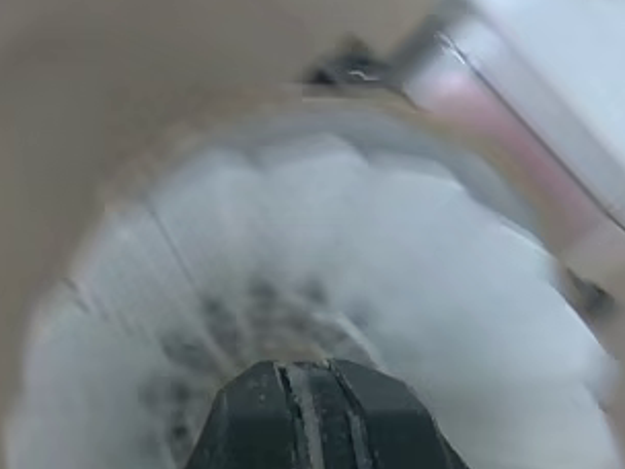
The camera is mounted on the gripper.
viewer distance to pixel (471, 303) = 10.8 cm
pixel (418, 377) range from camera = 11.0 cm
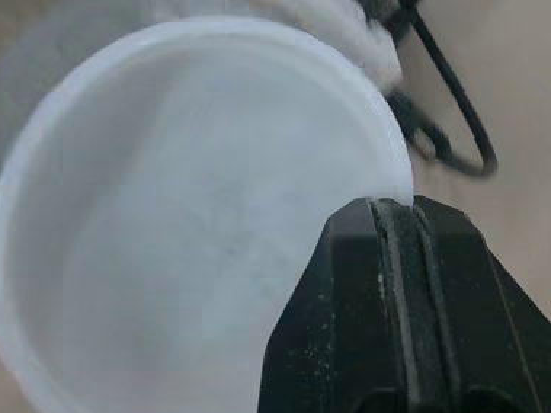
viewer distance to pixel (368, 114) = 9.8 cm
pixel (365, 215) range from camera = 8.4 cm
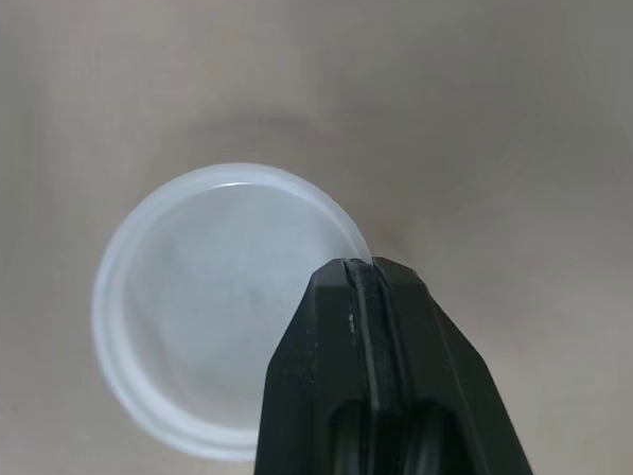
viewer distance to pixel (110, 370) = 10.0 cm
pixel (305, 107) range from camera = 13.0 cm
